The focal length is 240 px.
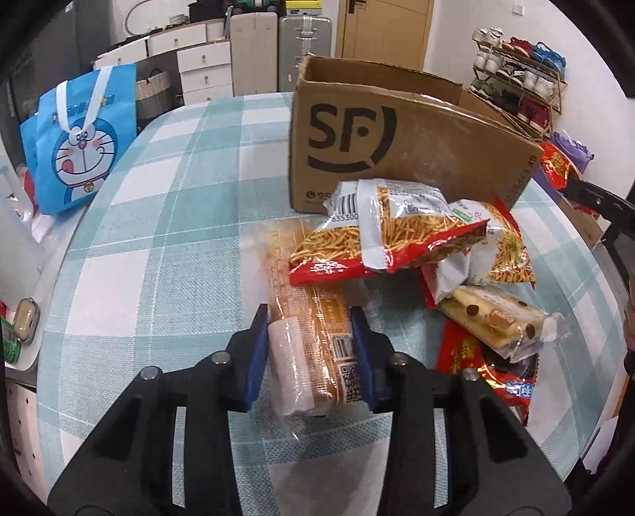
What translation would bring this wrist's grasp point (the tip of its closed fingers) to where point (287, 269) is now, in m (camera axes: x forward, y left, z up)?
(0.002, 0.012, 0.023)

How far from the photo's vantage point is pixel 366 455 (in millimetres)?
111

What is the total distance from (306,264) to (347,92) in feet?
0.403

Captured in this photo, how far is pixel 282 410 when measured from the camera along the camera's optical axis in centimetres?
8.9

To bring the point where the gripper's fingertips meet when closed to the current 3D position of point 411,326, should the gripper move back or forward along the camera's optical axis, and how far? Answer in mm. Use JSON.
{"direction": "forward", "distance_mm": 40}

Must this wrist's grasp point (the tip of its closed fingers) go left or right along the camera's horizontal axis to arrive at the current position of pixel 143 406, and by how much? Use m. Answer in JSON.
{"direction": "left", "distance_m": 0.049}

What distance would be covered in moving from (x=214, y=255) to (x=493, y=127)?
0.894ft

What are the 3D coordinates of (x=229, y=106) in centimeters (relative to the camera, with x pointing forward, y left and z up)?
(48.6, 19.1, 33.5)

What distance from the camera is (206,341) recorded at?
0.517 feet

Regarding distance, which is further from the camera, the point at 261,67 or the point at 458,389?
the point at 261,67

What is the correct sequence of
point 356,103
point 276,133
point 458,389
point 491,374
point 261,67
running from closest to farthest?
point 458,389 < point 491,374 < point 356,103 < point 276,133 < point 261,67

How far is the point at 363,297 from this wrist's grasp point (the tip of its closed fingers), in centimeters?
6.8

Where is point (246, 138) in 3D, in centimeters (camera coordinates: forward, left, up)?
(36.2, 10.4, 18.0)

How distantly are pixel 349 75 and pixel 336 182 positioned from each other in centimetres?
20.1

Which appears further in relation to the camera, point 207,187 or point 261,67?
point 261,67

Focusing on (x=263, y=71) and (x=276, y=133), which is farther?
(x=263, y=71)

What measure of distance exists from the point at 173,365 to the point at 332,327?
0.402 feet

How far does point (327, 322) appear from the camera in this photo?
11.3cm

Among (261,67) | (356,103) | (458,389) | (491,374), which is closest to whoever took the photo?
(458,389)

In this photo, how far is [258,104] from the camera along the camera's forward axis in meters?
0.492

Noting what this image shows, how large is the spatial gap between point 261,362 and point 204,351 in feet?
0.282

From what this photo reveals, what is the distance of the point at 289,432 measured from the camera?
0.398 feet

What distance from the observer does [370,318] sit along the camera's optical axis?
17.4cm

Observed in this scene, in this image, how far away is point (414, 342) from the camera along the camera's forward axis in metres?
0.162

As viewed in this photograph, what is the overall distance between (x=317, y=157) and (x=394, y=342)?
0.516 ft

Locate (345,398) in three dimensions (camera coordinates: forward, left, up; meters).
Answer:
(0.091, -0.015, -0.065)

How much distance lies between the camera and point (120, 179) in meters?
0.290
